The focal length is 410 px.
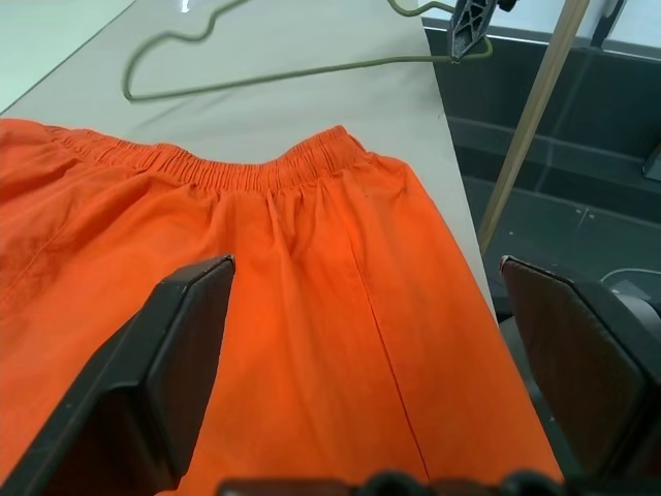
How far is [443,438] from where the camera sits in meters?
0.150

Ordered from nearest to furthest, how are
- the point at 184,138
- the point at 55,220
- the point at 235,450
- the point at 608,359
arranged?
the point at 608,359, the point at 235,450, the point at 55,220, the point at 184,138

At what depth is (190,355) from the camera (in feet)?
0.238

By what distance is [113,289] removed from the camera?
0.201 metres

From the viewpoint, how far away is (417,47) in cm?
42.5

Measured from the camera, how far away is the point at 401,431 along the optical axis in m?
0.154

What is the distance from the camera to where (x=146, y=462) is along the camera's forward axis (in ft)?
0.209

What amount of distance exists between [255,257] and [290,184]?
0.069 m

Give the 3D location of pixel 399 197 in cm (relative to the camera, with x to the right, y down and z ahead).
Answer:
(3.9, -3.0, 23.8)

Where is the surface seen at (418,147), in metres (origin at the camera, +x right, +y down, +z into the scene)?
(0.065, -0.077, 0.306)

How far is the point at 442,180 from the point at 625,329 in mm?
223

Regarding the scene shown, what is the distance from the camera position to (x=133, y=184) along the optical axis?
254 mm

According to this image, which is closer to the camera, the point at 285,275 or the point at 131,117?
the point at 285,275

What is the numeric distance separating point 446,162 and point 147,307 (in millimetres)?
258

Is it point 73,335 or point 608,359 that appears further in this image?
point 73,335

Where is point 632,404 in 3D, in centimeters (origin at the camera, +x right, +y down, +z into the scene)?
(4.5, 2.3, 6.1)

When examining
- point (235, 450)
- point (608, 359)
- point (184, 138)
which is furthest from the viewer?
point (184, 138)

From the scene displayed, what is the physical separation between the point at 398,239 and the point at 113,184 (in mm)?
187

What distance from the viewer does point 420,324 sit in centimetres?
18.1

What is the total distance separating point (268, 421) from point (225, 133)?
0.242 meters

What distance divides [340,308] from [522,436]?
0.088 m

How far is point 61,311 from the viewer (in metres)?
0.194
